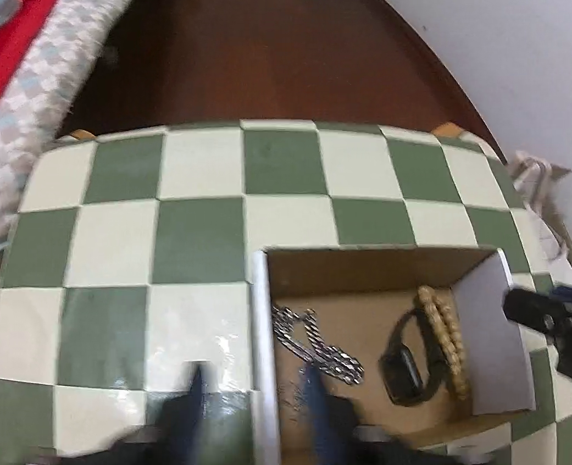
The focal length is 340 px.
How far back from the lens is the surface at (x=300, y=237)? Round it.
0.28 m

Distance of the surface at (x=379, y=449) from the lens? Round it.
0.07 m

Which is closest to the camera between the surface at (x=121, y=125) and the surface at (x=221, y=60)?
the surface at (x=121, y=125)

Distance of the surface at (x=343, y=64) from the lens? Round it.
1.23 m

How far away does the surface at (x=195, y=21) sit from the point where this was shot? Round it.
1.33 m

How far is the surface at (x=300, y=237) from the surface at (x=121, y=125)? Round it.
0.90 m

From the camera, how far is the surface at (x=236, y=23)? Round it.
1.34 m

